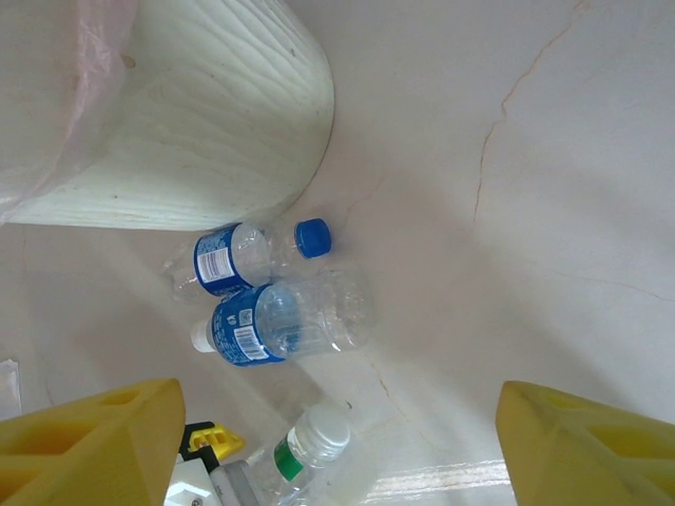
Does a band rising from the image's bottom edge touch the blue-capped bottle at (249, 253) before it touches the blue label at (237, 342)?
no
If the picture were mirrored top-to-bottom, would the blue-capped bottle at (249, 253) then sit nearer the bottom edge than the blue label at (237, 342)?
yes
